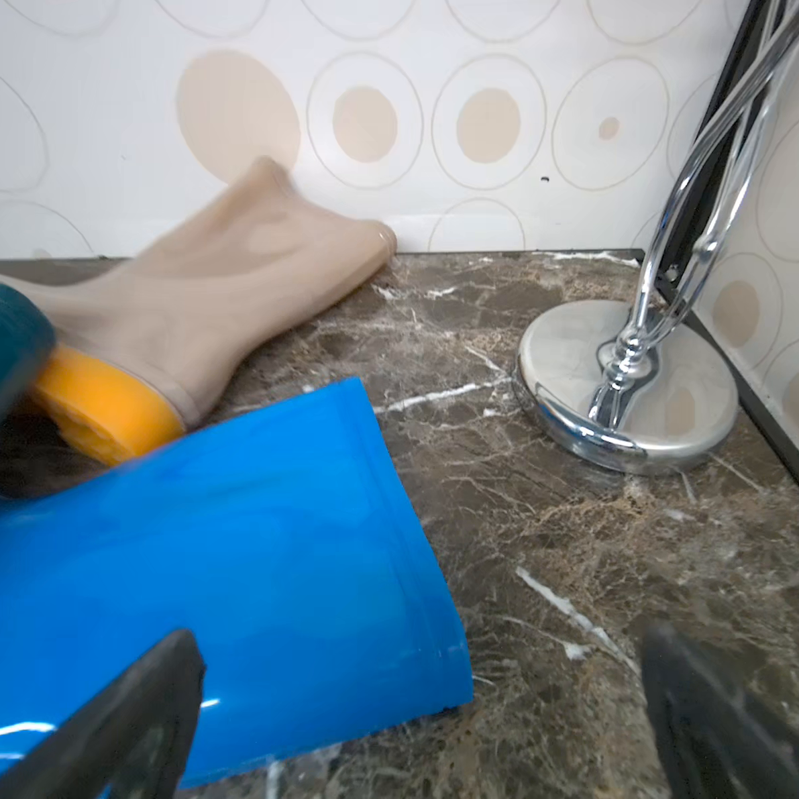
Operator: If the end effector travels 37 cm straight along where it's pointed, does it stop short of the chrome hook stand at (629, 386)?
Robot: no
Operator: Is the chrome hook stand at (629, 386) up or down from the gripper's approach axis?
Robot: down
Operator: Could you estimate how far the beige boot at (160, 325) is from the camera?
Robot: 29.0 cm
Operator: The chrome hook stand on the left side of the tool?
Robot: no
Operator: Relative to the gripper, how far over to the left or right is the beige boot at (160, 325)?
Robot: 16.9 cm to the left
